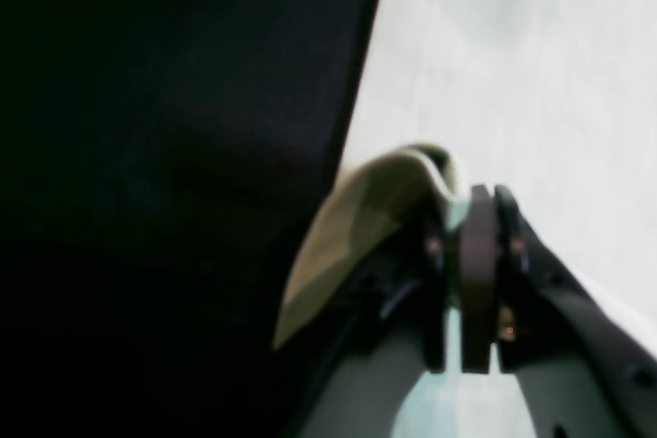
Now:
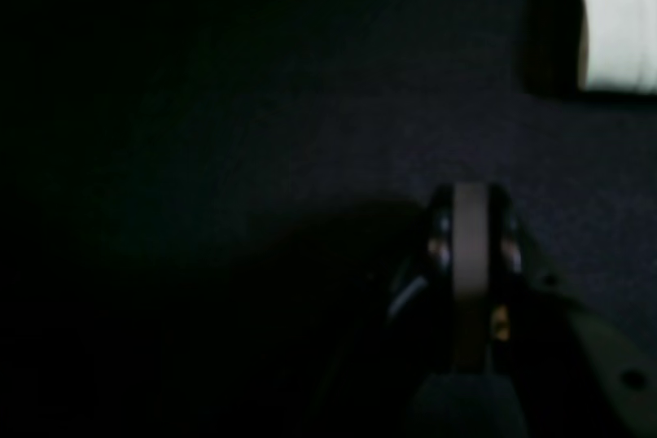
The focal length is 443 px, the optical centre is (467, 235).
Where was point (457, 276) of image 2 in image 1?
moved
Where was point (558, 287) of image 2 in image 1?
on the gripper
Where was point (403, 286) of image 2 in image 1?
on the gripper
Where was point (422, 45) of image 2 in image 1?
out of view
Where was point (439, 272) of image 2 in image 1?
on the gripper
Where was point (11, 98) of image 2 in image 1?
out of view
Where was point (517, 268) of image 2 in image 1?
on the gripper
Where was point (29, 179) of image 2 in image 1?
out of view
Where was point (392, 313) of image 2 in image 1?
on the gripper
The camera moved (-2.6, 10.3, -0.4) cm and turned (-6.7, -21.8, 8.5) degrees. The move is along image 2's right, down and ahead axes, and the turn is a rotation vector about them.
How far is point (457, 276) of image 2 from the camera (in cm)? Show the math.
In image 1: it moved, so can't triangulate
Estimated depth ≈ 9.6 cm
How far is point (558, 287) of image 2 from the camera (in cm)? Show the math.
In image 1: it moves with the camera, so can't triangulate
Estimated depth ≈ 8.3 cm
